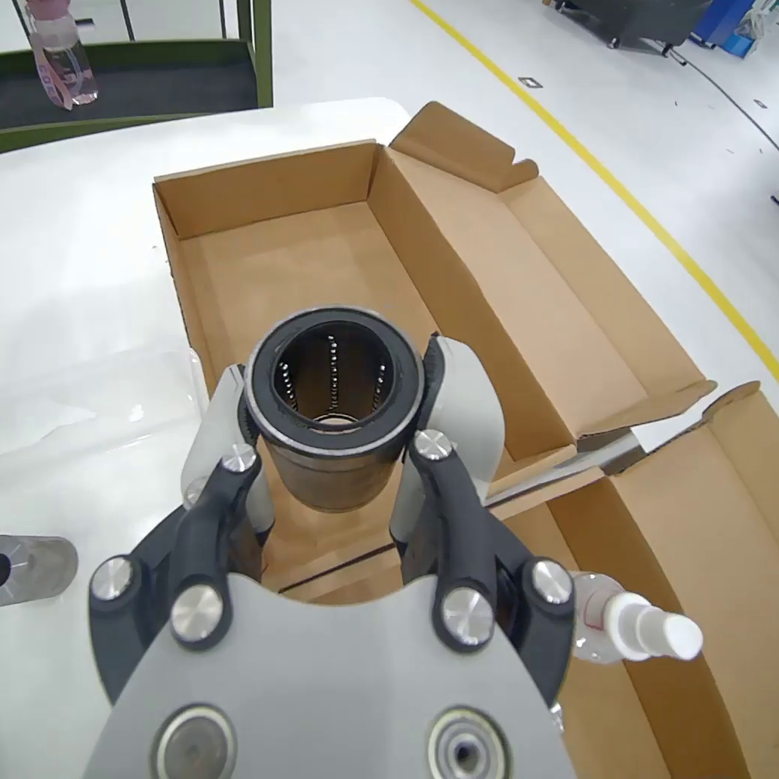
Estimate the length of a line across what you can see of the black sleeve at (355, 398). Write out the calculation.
True span ≈ 5.1 cm
Endpoints: (265, 439), (422, 369)
Apparent span = sqrt((422 - 265)^2 + (439 - 369)^2) = 172 px
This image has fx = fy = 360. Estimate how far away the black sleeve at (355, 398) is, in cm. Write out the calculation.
Distance = focal length * true span / apparent span = 360 * 5.1 / 172 = 10.7 cm
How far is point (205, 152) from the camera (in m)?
0.41
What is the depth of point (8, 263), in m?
0.33
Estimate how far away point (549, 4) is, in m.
2.63
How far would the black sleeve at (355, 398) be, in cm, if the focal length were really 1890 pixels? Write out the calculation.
Distance = focal length * true span / apparent span = 1890 * 5.1 / 172 = 56.0 cm
